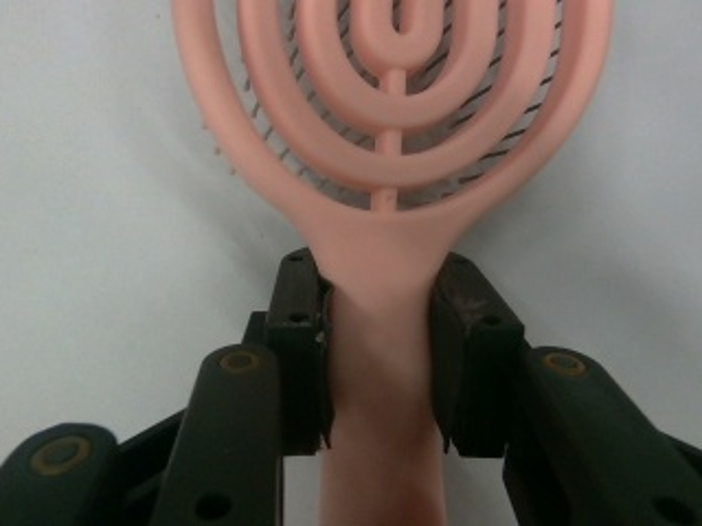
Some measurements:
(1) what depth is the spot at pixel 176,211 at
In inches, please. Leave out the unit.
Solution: 4.2
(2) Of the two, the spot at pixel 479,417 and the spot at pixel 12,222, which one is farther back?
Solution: spot at pixel 12,222
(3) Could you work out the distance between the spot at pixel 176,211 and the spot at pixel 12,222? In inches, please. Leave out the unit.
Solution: 1.5
